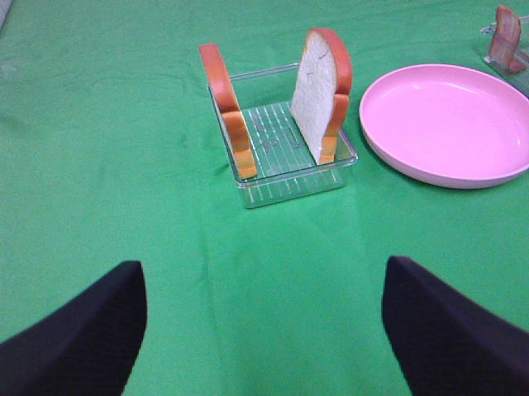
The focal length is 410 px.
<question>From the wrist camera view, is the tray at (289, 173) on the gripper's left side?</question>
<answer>No</answer>
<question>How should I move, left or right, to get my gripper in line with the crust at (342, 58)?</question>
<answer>Right</answer>
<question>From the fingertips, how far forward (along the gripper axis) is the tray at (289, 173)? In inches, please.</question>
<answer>About 11.5 inches</answer>
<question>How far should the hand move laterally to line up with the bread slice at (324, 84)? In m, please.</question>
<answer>Right: 0.069 meters</answer>
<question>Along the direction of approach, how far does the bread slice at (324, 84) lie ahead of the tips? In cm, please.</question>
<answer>About 33.0 centimeters</answer>
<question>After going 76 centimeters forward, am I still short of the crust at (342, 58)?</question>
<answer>No</answer>
